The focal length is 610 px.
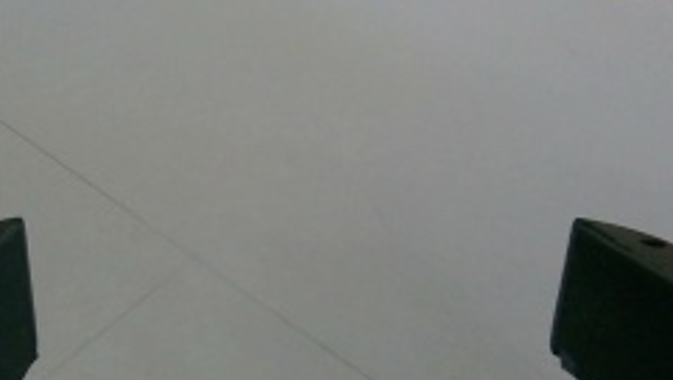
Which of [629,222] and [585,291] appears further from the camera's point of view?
[629,222]

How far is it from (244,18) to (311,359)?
0.671ft

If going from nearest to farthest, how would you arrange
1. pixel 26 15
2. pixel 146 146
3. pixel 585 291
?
pixel 585 291, pixel 146 146, pixel 26 15

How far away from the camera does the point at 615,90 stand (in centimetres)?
29.3

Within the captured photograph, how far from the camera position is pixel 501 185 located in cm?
24.0

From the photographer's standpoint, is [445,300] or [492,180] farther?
[492,180]

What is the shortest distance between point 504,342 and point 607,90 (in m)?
0.153

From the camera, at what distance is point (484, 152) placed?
0.254 m

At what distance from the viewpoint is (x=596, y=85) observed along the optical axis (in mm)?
296

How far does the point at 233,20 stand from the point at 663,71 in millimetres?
206

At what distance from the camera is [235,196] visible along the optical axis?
0.223 meters

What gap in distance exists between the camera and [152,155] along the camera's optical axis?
0.774 feet

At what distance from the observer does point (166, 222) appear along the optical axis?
210 mm

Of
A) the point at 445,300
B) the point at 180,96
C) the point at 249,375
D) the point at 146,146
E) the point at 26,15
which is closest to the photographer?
the point at 249,375

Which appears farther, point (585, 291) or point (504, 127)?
point (504, 127)

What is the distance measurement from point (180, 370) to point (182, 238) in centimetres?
5.1

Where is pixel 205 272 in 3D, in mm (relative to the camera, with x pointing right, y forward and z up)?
(-44, 196, -27)

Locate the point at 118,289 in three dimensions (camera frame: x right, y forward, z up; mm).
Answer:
(-70, 187, -32)

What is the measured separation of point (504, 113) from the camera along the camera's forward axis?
275 mm

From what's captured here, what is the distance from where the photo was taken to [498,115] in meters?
0.272

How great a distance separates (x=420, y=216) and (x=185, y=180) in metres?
0.088

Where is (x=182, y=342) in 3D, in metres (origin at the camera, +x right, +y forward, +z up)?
(-0.046, 0.175, -0.046)

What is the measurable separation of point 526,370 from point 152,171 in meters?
0.146
